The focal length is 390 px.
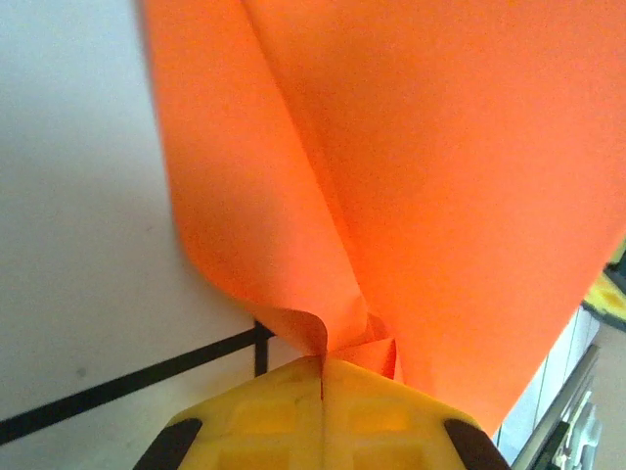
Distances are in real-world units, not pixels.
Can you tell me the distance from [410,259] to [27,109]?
84 millimetres

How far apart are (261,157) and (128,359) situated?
0.04 meters

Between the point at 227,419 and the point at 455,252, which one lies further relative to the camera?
the point at 455,252

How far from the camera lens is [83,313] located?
2.42 inches

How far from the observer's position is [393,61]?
79 millimetres

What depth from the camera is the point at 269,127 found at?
76mm

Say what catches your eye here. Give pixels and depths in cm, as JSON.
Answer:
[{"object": "paper plane", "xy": [440, 176], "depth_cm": 9.1}]

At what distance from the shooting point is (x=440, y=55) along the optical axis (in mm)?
79

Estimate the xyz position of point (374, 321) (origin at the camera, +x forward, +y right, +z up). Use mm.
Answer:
(107, 17, -23)

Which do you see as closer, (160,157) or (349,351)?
(160,157)

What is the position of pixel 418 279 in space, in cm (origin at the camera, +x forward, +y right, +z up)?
(10.4, 2.9, -1.1)

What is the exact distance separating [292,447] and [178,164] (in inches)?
1.95

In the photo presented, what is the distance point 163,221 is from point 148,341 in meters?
0.02

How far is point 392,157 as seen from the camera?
0.09 m

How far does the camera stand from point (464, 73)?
0.08 metres

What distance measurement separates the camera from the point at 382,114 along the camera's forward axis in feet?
0.28

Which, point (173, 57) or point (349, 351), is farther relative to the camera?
point (349, 351)

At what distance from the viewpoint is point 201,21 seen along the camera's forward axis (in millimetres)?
63
